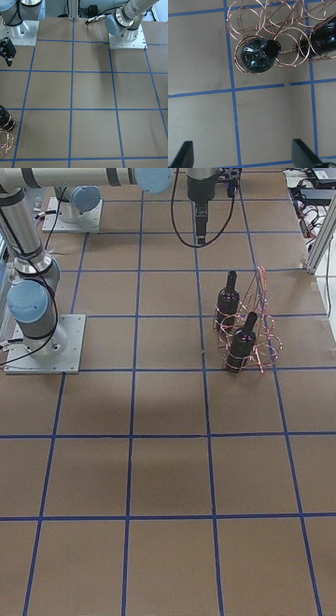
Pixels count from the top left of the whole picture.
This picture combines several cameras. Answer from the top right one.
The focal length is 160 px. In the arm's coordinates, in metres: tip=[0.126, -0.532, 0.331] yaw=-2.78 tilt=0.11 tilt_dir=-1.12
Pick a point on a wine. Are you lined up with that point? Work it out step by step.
Wine: at (254, 59)
Spot straight below the gripper: (234, 104)
Offset right in the picture ≈ 0.034 m
Offset up in the picture ≈ 0.105 m
Picture right, in the arm's axes = (cos(yaw), sin(yaw)) = (cos(-2.78), sin(-2.78)) = (-0.935, -0.354)
Picture up, in the arm's axes = (-sin(yaw), cos(yaw)) = (0.354, -0.935)
Move = offset right · picture right + offset up · picture up = 0.034 · (-0.935, -0.354) + 0.105 · (0.354, -0.935) = (0.005, -0.110) m
Goal = tip + move = (0.126, -0.532) + (0.005, -0.110) = (0.131, -0.642) m
Distance to move = √(0.005² + (-0.110)²) = 0.110 m
Lined up (within 0.02 m)? 0.110 ≥ 0.02, so no
